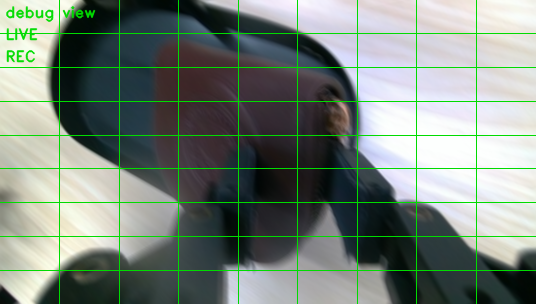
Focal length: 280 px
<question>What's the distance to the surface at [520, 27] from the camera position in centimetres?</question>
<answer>Roughly 18.4 centimeters</answer>
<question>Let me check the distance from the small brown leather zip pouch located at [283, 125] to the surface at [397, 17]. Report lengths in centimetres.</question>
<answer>Roughly 17.7 centimeters</answer>
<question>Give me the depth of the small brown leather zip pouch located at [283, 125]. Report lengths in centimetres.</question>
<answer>Roughly 8.8 centimeters</answer>
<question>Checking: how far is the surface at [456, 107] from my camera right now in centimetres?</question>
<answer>Roughly 19.2 centimeters</answer>
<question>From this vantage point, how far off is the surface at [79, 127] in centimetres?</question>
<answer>Roughly 27.2 centimeters</answer>
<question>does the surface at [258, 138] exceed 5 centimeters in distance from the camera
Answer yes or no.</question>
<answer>Yes</answer>
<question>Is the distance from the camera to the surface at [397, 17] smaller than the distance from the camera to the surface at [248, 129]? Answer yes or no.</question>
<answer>No</answer>
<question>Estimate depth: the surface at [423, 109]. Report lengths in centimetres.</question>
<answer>Roughly 19.7 centimeters</answer>
